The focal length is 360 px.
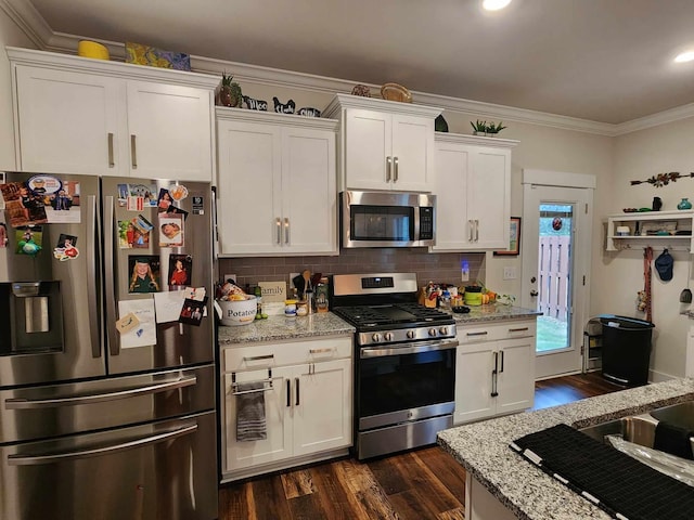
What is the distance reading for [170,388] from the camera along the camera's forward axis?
5.94ft

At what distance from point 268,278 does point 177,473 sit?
137 cm

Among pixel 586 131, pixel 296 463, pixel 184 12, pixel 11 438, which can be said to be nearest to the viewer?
pixel 11 438

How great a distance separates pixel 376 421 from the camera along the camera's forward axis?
2.45 m

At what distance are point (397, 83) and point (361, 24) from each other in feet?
3.03

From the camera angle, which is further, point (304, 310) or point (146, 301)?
point (304, 310)

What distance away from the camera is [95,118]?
1.97 m

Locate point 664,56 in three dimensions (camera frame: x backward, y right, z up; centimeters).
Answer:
(-254, 222, 142)

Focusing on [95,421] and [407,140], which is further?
[407,140]

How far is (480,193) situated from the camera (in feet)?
10.3

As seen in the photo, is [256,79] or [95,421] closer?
[95,421]

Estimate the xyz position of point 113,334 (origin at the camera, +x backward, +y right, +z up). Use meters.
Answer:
(-1.71, -1.10, -0.35)

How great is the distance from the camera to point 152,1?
6.40 ft

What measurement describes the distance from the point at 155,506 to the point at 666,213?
4.67 m

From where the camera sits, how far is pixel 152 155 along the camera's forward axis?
6.82 ft

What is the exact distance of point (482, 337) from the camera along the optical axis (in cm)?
280

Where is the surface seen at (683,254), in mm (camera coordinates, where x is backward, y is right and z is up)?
(-3555, 3289, 58)

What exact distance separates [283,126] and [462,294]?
2142 mm

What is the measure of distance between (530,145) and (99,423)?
4155 millimetres

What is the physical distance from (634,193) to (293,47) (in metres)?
3.91

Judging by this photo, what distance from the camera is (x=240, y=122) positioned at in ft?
7.88

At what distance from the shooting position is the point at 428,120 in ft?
9.26

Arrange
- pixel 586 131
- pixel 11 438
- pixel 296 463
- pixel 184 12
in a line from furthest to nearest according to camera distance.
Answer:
pixel 586 131, pixel 296 463, pixel 184 12, pixel 11 438
